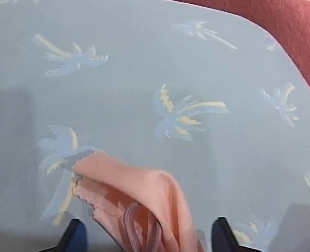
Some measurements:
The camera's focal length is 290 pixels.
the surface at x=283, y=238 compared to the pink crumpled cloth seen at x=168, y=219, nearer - the pink crumpled cloth seen at x=168, y=219
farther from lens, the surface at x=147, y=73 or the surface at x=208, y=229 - the surface at x=147, y=73
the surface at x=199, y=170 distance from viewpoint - 0.157 m
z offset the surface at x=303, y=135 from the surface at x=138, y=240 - 0.085 m
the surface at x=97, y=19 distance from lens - 0.210 m
